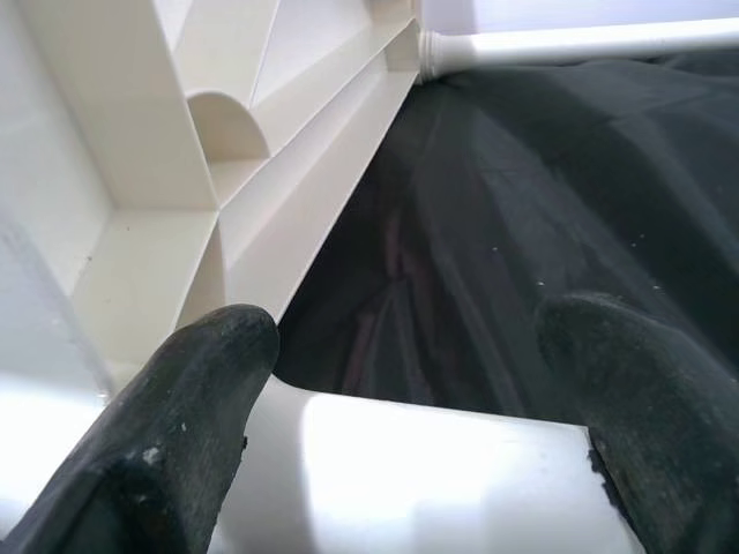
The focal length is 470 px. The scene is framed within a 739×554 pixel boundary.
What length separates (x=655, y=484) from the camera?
0.065 meters

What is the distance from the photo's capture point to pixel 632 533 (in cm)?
7.7

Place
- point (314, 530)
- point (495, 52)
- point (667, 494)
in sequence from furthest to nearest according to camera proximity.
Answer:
point (495, 52) → point (314, 530) → point (667, 494)

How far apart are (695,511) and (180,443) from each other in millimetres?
66

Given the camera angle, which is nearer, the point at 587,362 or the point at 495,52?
the point at 587,362

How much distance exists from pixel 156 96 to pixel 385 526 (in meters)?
0.100

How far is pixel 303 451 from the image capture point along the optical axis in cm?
9.9

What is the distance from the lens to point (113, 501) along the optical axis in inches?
2.17

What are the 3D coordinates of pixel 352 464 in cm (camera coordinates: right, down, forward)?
(-0.3, 4.0, 9.7)

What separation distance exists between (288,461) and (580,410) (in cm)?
5.9

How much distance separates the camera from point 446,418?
4.06 inches

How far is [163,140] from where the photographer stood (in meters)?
0.107

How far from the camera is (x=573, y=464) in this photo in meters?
0.086

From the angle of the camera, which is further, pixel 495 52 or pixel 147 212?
pixel 495 52

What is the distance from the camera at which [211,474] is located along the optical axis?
72 millimetres

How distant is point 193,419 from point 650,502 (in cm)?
6.5

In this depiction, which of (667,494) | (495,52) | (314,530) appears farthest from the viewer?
(495,52)

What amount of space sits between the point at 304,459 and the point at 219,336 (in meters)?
0.037

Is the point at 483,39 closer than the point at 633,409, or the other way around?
the point at 633,409

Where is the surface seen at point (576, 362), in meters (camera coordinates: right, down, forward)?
(0.038, 0.017, 0.086)

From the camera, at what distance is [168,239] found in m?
0.114

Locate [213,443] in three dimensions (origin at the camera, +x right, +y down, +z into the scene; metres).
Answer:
(-0.024, 0.027, 0.072)

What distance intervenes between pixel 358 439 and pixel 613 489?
4.9 centimetres
